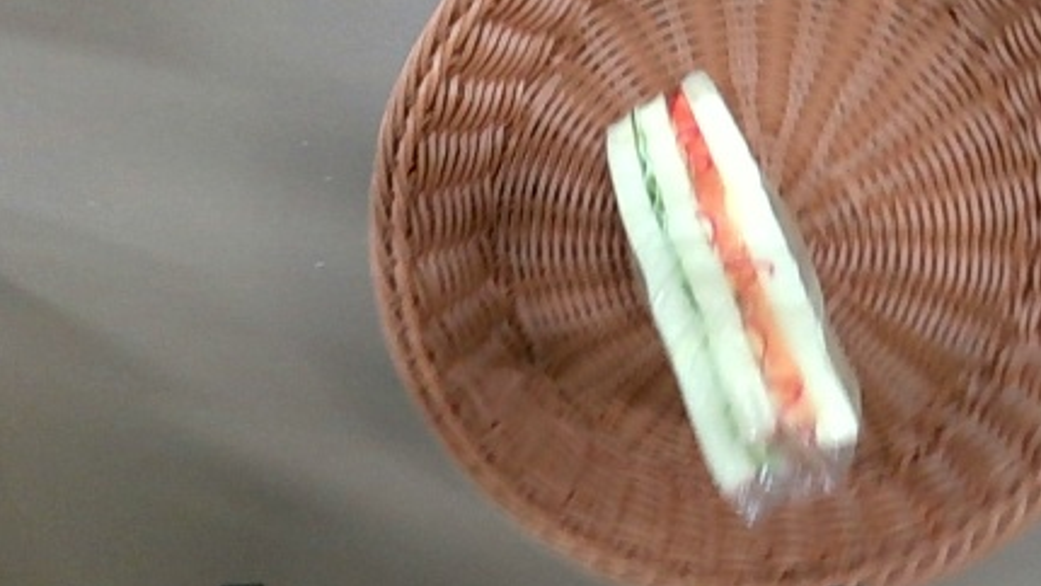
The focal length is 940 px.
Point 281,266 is 0.000m above the table.
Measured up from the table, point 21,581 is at 0.000m.
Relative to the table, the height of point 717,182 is 0.068m.
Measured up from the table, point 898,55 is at 0.016m.
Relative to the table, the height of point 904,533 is 0.044m.
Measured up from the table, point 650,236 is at 0.069m.
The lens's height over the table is 0.390m.
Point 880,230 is 0.018m above the table.
